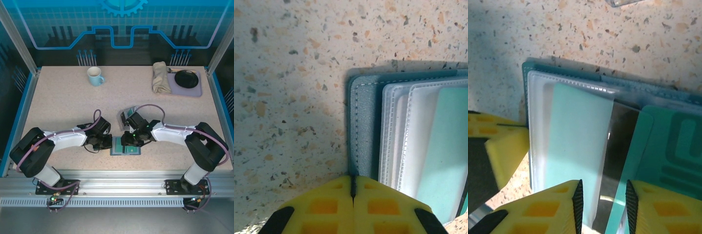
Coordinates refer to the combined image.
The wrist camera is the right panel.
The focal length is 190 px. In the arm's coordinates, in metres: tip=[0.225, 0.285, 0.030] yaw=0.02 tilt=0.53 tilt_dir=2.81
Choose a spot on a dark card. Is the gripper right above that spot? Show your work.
Dark card: at (617, 140)
Going straight down, the gripper lands at: (616, 176)
Offset right in the picture ≈ 0.000 m
Offset up in the picture ≈ 0.021 m
Picture right, in the arm's axes = (cos(yaw), sin(yaw)) = (cos(0.02), sin(0.02)) = (1.000, 0.020)
Picture up, in the arm's axes = (-sin(yaw), cos(yaw)) = (-0.020, 1.000)
Move = offset right * picture right + offset up * picture up = 0.000 * (1.000, 0.020) + 0.021 * (-0.020, 1.000) = (0.000, 0.021) m
New position = tip + move = (0.225, 0.285) + (0.000, 0.021) = (0.225, 0.306) m
Distance to move = sqrt(0.000^2 + 0.021^2) = 0.021 m
Lined up (within 0.02 m)? 0.021 >= 0.02, so no
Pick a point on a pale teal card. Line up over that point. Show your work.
Pale teal card: at (576, 130)
Going straight down, the gripper lands at: (616, 176)
Offset right in the picture ≈ -0.025 m
Offset up in the picture ≈ 0.021 m
Picture right, in the arm's axes = (cos(yaw), sin(yaw)) = (cos(0.02), sin(0.02)) = (1.000, 0.020)
Picture up, in the arm's axes = (-sin(yaw), cos(yaw)) = (-0.020, 1.000)
Move = offset right * picture right + offset up * picture up = -0.025 * (1.000, 0.020) + 0.021 * (-0.020, 1.000) = (-0.025, 0.021) m
New position = tip + move = (0.225, 0.285) + (-0.025, 0.021) = (0.200, 0.306) m
Distance to move = sqrt((-0.025)^2 + 0.021^2) = 0.033 m
Lined up to begin with (within 0.02 m)? 0.033 >= 0.02, so no
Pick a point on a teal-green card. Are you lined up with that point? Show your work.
Teal-green card: at (685, 155)
Going straight down, the gripper lands at: (616, 176)
Offset right in the picture ≈ 0.032 m
Offset up in the picture ≈ 0.020 m
Picture right, in the arm's axes = (cos(yaw), sin(yaw)) = (cos(0.02), sin(0.02)) = (1.000, 0.020)
Picture up, in the arm's axes = (-sin(yaw), cos(yaw)) = (-0.020, 1.000)
Move = offset right * picture right + offset up * picture up = 0.032 * (1.000, 0.020) + 0.020 * (-0.020, 1.000) = (0.032, 0.021) m
New position = tip + move = (0.225, 0.285) + (0.032, 0.021) = (0.257, 0.306) m
Distance to move = sqrt(0.032^2 + 0.021^2) = 0.038 m
Lined up (within 0.02 m)? 0.038 >= 0.02, so no
